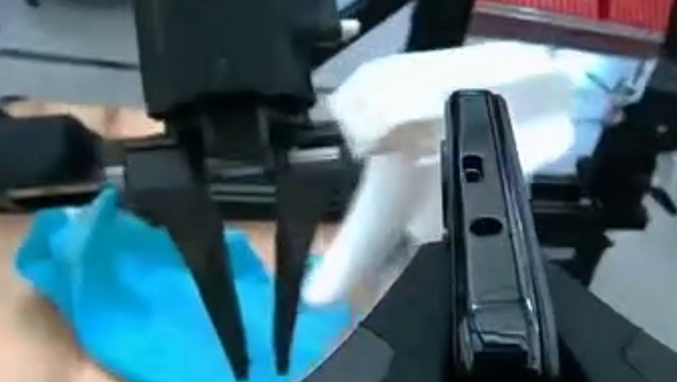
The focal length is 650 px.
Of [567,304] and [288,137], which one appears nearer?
[567,304]

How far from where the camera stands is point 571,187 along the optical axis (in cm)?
65.3

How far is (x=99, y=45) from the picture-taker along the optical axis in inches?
108.70

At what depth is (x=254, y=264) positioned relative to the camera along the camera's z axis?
48.9cm

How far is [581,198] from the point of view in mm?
644

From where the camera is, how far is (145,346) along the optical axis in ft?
1.404

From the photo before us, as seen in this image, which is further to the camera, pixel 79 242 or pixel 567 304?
pixel 79 242

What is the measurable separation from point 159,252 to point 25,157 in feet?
0.819

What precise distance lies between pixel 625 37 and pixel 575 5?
0.747ft

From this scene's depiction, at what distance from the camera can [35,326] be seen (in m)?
0.437

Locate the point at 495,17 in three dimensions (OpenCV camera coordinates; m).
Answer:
(0.595, -0.658, 2.383)

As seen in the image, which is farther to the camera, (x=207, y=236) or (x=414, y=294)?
(x=207, y=236)

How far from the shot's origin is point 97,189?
10.32 inches

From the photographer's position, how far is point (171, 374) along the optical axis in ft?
1.342

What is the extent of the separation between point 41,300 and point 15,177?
24.7 centimetres

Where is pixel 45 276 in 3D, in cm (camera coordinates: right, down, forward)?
(-18.4, 5.4, 44.4)

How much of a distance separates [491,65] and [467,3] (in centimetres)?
33.1

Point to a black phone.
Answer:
(477, 230)
